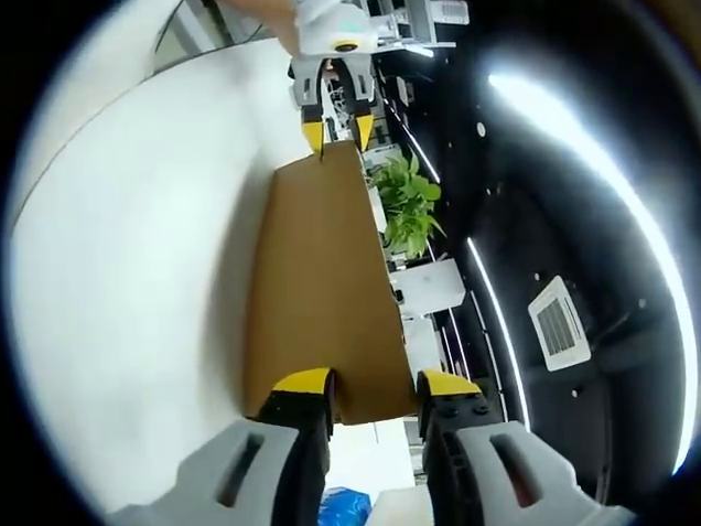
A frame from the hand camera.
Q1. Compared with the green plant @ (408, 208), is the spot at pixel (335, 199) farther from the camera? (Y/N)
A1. N.

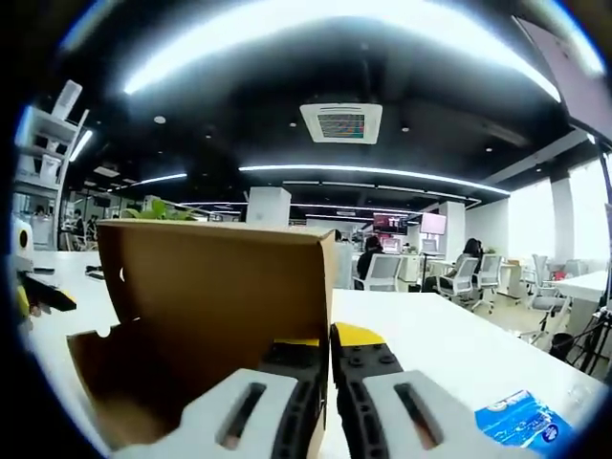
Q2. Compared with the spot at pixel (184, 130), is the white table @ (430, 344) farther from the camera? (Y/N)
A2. N.

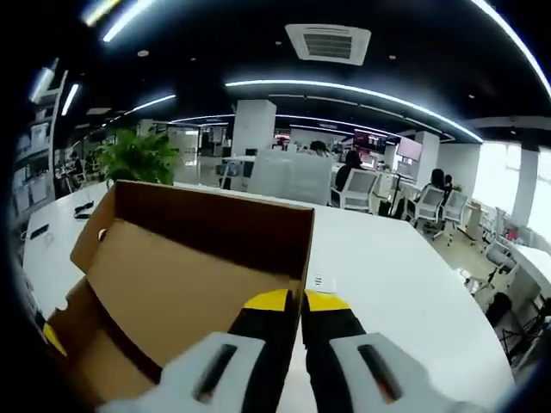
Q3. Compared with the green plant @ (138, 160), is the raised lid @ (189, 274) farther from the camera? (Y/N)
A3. N.

